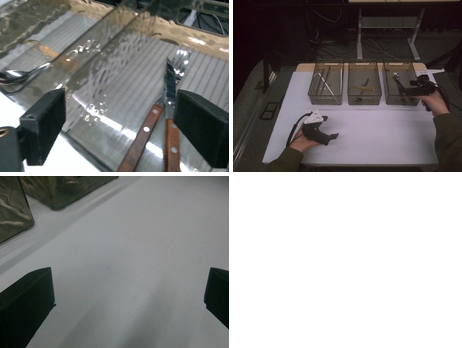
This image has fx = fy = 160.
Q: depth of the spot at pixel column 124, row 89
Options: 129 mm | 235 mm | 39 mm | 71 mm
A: 235 mm
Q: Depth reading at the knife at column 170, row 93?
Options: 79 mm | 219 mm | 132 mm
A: 219 mm
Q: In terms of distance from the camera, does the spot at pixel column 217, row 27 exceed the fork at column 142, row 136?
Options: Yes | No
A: Yes
